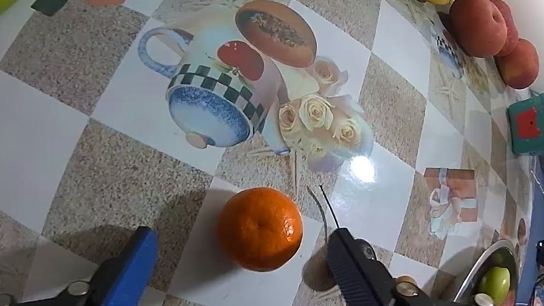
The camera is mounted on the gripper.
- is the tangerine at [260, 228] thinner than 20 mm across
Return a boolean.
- false
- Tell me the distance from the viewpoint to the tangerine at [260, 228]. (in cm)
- Maybe 11 cm.
